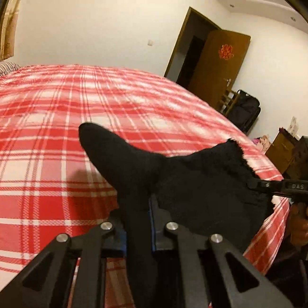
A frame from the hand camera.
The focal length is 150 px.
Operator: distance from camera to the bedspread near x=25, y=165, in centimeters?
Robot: Its depth is about 15.7 cm.
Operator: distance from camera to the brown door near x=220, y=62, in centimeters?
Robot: Its depth is about 224.5 cm.
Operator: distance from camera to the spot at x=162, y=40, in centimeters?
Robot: Its depth is about 191.1 cm.
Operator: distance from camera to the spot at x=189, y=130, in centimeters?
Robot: Its depth is about 45.1 cm.
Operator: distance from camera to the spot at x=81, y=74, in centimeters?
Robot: Its depth is about 65.5 cm.
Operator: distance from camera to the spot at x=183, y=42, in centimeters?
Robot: Its depth is about 307.3 cm.
